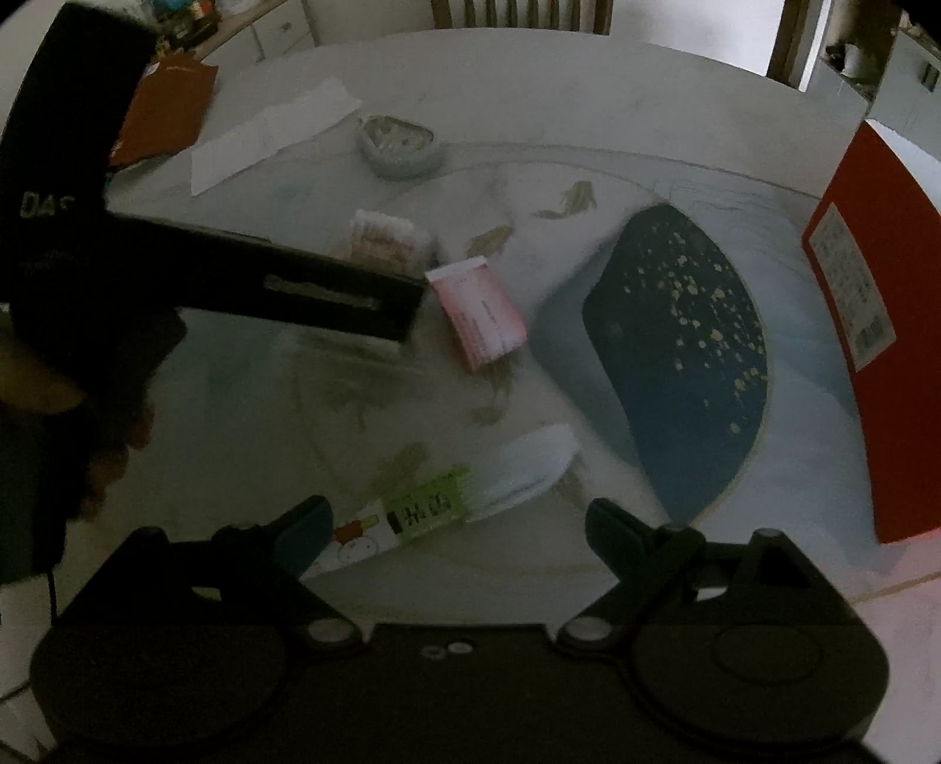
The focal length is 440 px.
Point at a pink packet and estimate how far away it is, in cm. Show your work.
Position in the image: (488, 324)
Opposite edges: (457, 263), (502, 355)
Span in pixels = sqrt((502 - 457)^2 + (355 - 263)^2) = 102 px
Actual span ≈ 4.6 cm
Depth = focal length * actual span / span in pixels = 440 * 4.6 / 102 = 19.8 cm
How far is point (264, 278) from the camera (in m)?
0.11
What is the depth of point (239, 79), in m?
0.42
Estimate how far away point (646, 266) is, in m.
0.22
